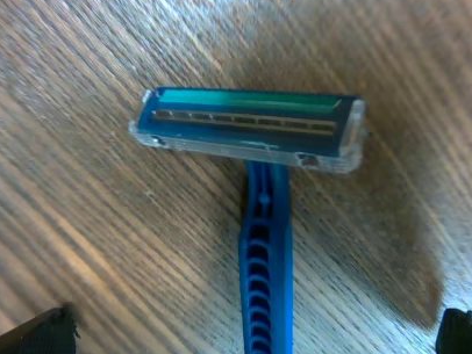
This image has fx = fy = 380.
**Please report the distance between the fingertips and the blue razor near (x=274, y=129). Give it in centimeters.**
5.5

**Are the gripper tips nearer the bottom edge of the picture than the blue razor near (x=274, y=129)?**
yes

